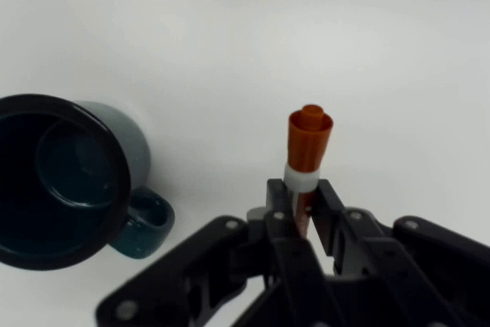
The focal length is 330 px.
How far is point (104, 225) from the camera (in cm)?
19.7
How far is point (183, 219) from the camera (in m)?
0.289
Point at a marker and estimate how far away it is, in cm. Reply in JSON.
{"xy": [309, 121], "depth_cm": 13.6}
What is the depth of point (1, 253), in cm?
19.1
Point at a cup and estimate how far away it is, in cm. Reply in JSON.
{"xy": [49, 198], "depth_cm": 25.9}
